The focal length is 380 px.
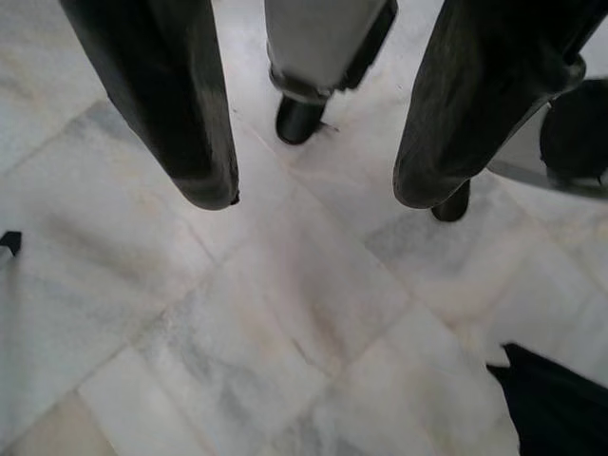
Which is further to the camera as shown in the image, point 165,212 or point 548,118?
point 165,212

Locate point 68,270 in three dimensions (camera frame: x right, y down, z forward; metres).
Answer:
(-0.377, 0.056, 0.594)

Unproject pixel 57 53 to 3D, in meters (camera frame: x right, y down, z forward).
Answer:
(-0.389, -0.286, 0.583)

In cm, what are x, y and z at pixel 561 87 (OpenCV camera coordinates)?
(4.7, -2.7, 6.7)

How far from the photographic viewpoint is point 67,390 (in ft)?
1.96

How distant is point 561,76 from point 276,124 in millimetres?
566

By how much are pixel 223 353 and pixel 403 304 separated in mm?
313

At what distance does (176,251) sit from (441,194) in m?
0.57

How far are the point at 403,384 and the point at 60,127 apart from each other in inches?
27.75

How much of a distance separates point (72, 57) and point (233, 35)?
0.26 meters

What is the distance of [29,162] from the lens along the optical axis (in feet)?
1.92

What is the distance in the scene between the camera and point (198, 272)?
2.009ft

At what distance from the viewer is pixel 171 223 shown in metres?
0.61

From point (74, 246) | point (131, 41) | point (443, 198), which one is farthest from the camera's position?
point (74, 246)

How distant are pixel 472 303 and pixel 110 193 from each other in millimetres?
633

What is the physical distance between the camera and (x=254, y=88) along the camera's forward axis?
60.5 cm

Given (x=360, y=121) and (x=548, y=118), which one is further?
(x=360, y=121)

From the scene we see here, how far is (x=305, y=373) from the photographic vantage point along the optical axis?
63.1 cm

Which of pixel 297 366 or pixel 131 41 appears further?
pixel 297 366

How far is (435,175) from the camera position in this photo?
81mm

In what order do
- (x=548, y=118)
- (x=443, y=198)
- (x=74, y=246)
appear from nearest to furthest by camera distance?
(x=443, y=198)
(x=548, y=118)
(x=74, y=246)

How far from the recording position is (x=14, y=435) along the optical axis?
23.21 inches

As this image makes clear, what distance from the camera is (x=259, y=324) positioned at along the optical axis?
0.62m
